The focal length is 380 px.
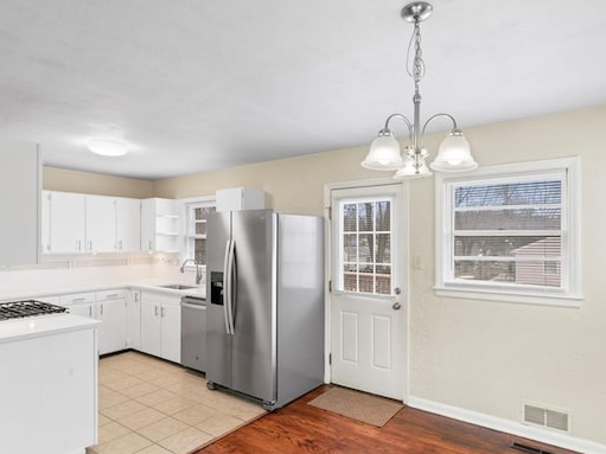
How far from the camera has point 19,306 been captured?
3.22m

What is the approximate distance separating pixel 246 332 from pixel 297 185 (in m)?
1.70

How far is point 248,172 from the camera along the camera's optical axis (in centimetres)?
477

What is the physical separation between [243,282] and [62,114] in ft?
6.32

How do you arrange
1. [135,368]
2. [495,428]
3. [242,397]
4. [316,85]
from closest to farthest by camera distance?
[316,85] → [495,428] → [242,397] → [135,368]

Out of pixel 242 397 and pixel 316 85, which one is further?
pixel 242 397

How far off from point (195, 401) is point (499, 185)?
3.30 meters

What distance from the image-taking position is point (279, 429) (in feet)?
9.79

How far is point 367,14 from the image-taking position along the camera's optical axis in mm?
1555

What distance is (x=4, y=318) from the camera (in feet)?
9.11

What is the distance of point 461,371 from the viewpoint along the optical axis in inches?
119

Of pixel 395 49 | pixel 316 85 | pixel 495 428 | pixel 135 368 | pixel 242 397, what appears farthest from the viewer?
pixel 135 368

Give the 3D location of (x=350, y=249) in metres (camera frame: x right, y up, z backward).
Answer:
(0.50, -0.23, -3.87)

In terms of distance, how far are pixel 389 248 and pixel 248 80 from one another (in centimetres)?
205

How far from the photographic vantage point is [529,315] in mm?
2727

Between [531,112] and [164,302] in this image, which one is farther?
[164,302]

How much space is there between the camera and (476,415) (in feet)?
9.68

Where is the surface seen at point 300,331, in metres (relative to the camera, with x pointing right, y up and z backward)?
(-0.02, -1.01, -3.64)

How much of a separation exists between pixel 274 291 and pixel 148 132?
1.76 m

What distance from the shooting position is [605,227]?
245cm

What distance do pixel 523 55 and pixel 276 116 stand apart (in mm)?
1675

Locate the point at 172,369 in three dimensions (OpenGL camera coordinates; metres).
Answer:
(-1.51, -1.66, -4.48)

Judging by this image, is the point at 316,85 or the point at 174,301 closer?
the point at 316,85
